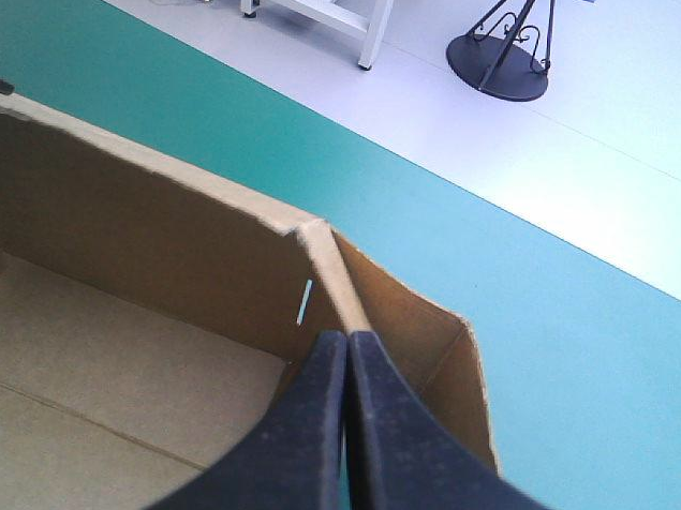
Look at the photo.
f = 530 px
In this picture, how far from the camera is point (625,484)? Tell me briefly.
It's 507 millimetres away.
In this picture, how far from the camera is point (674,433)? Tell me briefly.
It's 553 millimetres away.
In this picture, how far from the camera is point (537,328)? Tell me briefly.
It's 594 millimetres away.
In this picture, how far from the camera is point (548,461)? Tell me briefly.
It's 504 millimetres away.
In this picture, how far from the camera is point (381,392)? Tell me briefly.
It's 92 millimetres away.
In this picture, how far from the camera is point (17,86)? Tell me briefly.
It's 636 millimetres away.
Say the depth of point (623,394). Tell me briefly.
About 568 millimetres from the camera.
